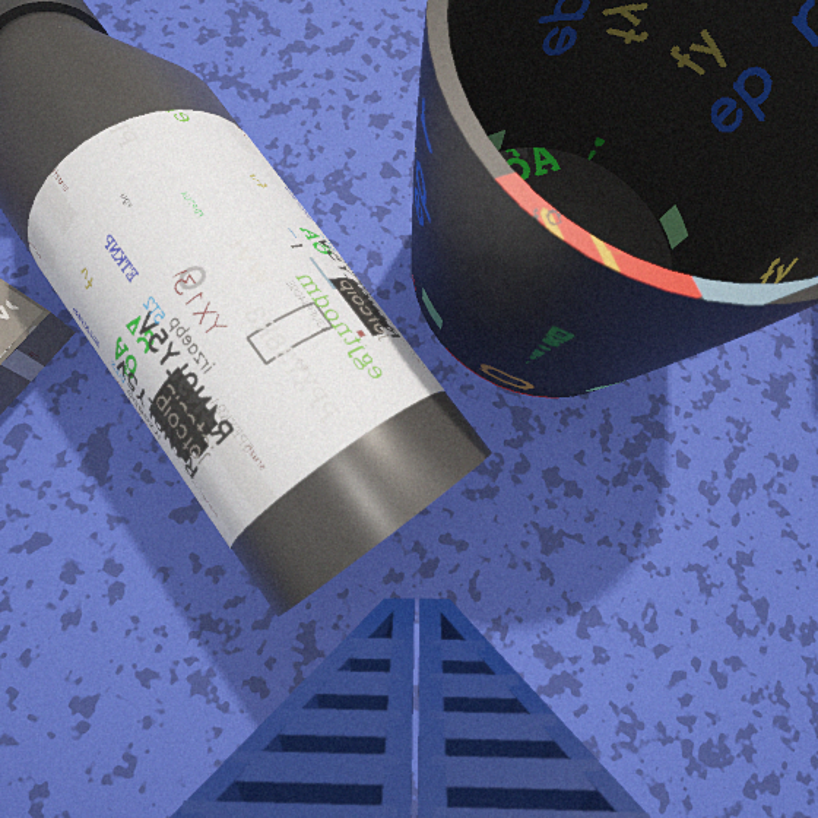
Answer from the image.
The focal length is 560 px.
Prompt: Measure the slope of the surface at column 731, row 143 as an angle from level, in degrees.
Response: About 84 degrees.

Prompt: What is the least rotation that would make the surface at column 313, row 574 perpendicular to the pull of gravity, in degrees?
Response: About 37 degrees.

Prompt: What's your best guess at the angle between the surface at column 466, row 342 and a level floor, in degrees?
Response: About 83 degrees.

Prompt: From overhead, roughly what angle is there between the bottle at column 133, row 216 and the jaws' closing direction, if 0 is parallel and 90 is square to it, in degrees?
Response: About 52 degrees.

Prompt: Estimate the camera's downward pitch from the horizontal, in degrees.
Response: About 74 degrees.

